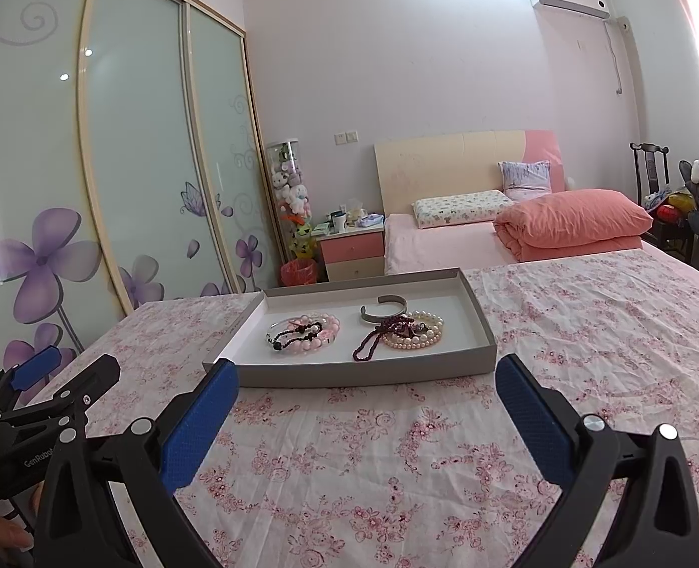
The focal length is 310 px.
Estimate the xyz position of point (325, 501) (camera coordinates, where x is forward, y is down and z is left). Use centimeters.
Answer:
(18.9, 16.2, 2.1)

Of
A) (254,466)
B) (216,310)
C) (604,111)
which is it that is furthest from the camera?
(604,111)

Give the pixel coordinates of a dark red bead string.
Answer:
(374, 341)

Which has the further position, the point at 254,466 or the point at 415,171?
the point at 415,171

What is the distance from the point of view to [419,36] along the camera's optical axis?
1750mm

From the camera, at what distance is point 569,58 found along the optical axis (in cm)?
156.1

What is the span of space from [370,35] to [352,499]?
2.600 metres

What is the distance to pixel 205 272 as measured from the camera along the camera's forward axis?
1534mm

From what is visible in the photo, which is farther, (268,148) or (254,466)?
(268,148)

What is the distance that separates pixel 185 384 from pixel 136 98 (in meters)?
1.363

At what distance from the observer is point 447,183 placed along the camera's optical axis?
83.09 inches

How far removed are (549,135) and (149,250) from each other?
2719 mm

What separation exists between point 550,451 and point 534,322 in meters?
0.325

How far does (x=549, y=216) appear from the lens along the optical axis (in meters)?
1.041

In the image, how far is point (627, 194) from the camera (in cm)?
191.9

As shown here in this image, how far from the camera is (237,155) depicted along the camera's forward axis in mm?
1899

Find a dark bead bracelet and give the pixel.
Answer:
[299,333]

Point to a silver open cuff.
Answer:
(384, 309)

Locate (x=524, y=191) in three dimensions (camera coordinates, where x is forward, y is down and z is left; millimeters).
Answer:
(1868, -644, -1231)

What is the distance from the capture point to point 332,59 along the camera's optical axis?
75.26 inches
